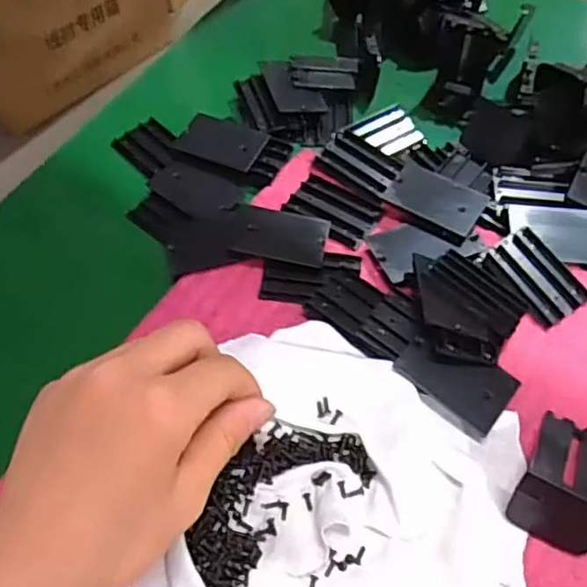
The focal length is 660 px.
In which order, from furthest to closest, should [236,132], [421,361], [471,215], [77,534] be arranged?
[236,132] → [471,215] → [421,361] → [77,534]

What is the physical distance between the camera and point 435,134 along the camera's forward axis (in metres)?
0.446

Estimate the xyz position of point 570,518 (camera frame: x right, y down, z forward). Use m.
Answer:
(0.120, 0.097, 0.284)

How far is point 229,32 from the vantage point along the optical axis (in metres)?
0.503

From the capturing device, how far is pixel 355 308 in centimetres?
34.9

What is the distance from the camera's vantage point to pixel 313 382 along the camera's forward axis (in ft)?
1.104

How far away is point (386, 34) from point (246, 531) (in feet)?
1.205

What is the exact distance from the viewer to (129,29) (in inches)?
62.56

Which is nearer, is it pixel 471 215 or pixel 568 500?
pixel 568 500

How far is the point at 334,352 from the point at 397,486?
2.94 inches

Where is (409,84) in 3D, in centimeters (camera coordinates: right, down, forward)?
(8.4, -15.2, 48.0)

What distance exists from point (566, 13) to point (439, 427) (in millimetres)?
402

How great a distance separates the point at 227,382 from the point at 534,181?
24.3 cm

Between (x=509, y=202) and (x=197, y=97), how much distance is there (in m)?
0.224

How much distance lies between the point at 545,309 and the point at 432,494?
0.123 m

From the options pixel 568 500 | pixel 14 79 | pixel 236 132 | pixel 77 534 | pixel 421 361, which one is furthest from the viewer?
pixel 14 79

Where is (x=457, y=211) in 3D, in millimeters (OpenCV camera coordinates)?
(96, -48, 385)

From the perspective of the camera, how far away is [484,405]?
318mm

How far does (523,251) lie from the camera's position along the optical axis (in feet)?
1.217

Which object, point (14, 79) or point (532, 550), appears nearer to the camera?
point (532, 550)

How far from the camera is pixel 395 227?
1.287 ft

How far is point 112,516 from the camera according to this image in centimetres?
22.4

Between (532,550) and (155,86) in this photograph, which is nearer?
(532,550)
